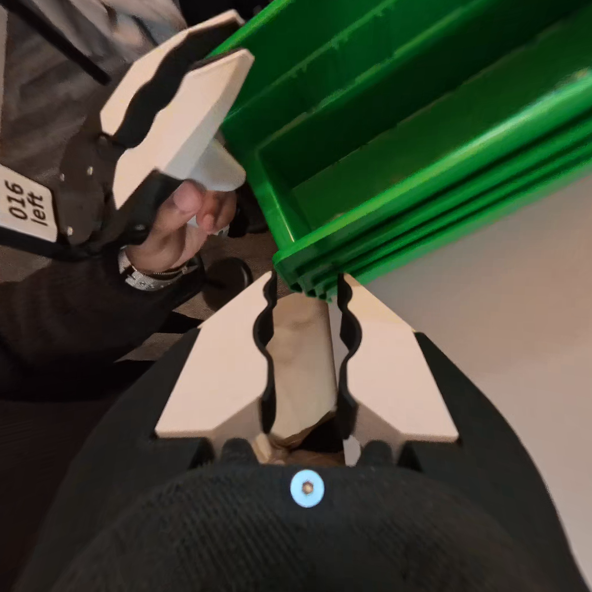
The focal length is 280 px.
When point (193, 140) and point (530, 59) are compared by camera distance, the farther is point (530, 59).
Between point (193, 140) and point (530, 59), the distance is 25 cm.
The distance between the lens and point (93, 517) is 5 cm.
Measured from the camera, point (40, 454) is 27 cm away.
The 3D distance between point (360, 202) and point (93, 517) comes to 23 cm.
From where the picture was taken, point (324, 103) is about 19 cm away.
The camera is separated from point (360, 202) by 23 cm.
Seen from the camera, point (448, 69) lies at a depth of 20 cm.
